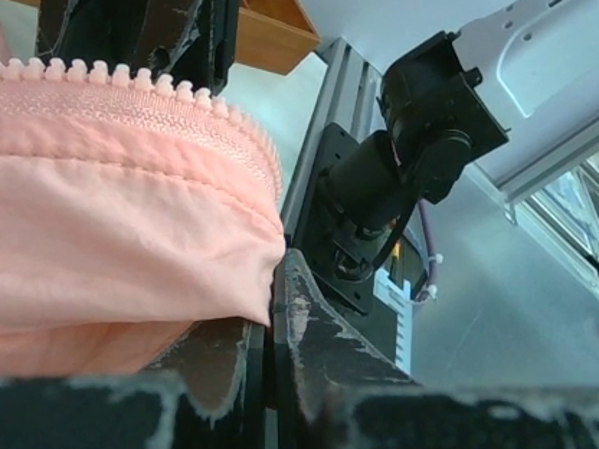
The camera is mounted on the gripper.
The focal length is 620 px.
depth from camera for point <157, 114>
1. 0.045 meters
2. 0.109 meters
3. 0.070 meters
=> 2
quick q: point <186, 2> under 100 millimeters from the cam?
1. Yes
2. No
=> 2
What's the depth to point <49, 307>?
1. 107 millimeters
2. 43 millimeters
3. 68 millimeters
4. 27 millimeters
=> 1
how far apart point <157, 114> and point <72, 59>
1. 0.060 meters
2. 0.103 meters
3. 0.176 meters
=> 3
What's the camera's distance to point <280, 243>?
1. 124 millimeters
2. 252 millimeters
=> 1
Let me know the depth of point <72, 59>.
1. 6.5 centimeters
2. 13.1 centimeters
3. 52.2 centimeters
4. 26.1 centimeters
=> 4
